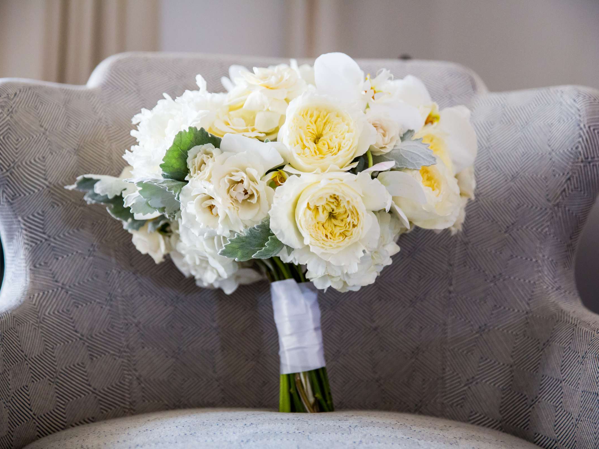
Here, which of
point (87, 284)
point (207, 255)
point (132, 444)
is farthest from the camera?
point (87, 284)

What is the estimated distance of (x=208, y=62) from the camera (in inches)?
34.4

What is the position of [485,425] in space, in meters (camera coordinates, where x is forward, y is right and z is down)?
(0.76, 0.28, 0.31)

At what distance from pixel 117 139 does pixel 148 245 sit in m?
0.23

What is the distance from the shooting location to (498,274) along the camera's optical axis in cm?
80

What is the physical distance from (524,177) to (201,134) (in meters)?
0.53

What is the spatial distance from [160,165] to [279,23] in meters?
1.25

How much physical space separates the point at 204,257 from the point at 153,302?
0.65ft

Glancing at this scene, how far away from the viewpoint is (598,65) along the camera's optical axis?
1348 millimetres

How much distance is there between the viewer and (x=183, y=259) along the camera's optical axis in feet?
2.32

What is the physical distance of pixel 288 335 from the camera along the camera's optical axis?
66 cm

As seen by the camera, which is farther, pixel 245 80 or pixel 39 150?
pixel 39 150

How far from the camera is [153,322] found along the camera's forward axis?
0.79 metres

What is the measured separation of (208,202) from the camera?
530 mm

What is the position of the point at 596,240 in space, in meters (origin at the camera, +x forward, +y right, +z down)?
(1.34, 0.80, 0.04)

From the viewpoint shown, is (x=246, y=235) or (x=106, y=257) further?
(x=106, y=257)

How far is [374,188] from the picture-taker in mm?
511

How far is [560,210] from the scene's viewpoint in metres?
0.76

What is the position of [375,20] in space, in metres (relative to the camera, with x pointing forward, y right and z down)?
(1.63, 0.25, -0.66)

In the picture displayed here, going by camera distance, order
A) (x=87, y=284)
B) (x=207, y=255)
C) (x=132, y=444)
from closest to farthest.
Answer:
(x=132, y=444)
(x=207, y=255)
(x=87, y=284)

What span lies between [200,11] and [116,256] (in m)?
1.06

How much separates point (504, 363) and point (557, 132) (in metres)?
0.36

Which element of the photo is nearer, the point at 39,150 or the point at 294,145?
the point at 294,145
